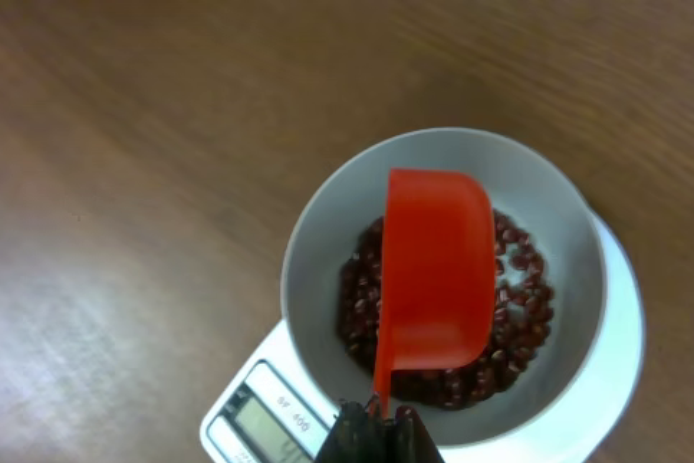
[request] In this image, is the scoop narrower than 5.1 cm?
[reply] Yes.
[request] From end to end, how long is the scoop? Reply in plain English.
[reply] The estimated length of the scoop is 5.8 cm.
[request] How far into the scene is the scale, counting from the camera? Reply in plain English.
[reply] The distance from the camera to the scale comes out to 24.4 cm.
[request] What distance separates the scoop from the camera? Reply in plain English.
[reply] The estimated depth of the scoop from the camera is 12.6 cm.
